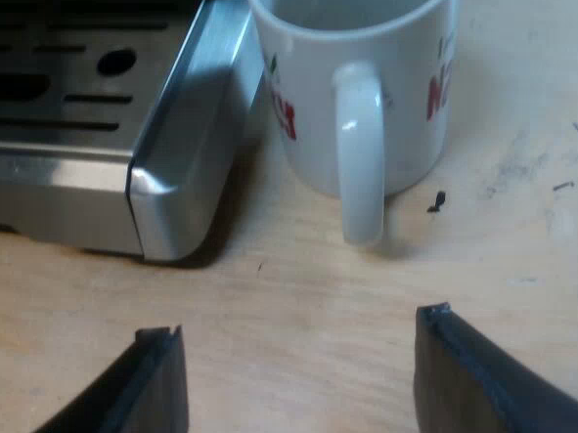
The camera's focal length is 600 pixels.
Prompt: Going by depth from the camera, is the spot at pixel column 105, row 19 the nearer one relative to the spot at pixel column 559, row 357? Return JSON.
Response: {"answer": false}

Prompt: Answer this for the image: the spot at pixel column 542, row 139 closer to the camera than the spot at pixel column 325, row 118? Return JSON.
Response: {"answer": false}

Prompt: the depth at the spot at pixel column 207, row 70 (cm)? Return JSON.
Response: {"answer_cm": 27.4}

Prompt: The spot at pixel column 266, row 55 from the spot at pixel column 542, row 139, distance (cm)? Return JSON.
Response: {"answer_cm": 14.1}

